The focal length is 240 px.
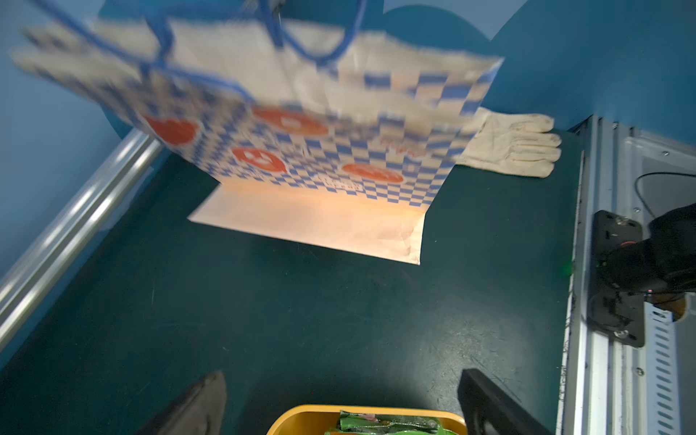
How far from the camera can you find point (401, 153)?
18.3 cm

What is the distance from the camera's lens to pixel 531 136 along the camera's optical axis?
458mm

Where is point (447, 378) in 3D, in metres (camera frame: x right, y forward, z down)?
(0.139, 0.329, 0.189)

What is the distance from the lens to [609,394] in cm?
32.7

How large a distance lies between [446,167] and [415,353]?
25.6cm

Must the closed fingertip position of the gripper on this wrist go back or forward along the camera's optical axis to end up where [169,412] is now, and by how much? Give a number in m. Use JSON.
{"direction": "back", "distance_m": 0.025}

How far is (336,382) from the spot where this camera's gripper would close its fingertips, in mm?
268

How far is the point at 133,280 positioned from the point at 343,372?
13.13 inches

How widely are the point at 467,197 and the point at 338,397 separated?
1.164 feet

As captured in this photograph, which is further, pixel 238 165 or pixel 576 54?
pixel 576 54

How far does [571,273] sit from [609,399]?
0.159 metres

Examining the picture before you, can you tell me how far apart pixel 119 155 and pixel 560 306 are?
0.687 metres

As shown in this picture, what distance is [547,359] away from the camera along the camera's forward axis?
1.114 feet

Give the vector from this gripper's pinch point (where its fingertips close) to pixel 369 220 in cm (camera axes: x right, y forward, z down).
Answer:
(2.9, 19.0, -5.9)

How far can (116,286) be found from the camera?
1.180ft

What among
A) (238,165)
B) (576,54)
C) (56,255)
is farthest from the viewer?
(576,54)

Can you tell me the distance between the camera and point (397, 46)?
12.2 centimetres

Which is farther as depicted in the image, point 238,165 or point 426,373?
point 426,373

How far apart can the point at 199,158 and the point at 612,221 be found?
0.609 m

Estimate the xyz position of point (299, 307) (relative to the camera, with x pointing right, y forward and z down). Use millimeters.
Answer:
(-66, 351, 106)

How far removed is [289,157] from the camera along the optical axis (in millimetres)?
219

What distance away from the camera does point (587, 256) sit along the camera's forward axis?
0.387 m

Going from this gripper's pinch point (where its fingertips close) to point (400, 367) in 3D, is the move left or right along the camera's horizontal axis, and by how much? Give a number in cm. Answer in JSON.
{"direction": "right", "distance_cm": 7.5}

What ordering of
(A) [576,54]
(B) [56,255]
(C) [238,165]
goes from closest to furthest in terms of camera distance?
(C) [238,165] → (B) [56,255] → (A) [576,54]

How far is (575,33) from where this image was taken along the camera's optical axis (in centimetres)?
42.3

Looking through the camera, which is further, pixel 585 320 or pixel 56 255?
pixel 585 320

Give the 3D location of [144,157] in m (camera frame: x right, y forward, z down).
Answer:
(-0.315, 0.381, -0.105)
